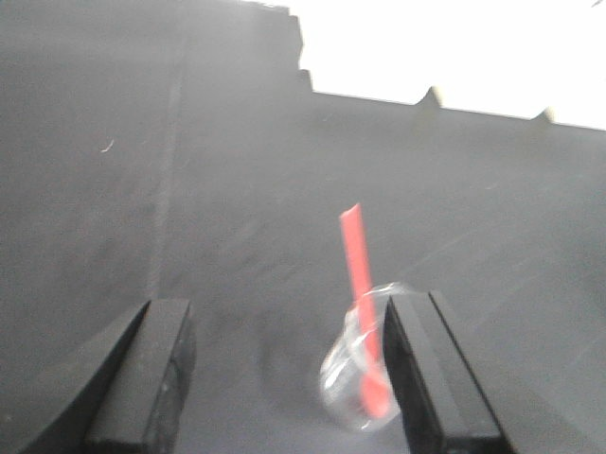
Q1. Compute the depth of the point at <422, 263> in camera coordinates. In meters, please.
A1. 0.385 m

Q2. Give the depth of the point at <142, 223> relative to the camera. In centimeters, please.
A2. 35.2 cm

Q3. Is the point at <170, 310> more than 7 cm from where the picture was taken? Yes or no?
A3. yes

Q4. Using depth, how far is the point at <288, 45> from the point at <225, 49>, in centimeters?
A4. 8.4 cm

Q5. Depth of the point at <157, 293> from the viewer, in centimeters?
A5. 31.5 cm

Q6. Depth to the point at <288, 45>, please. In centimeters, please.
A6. 58.5 cm

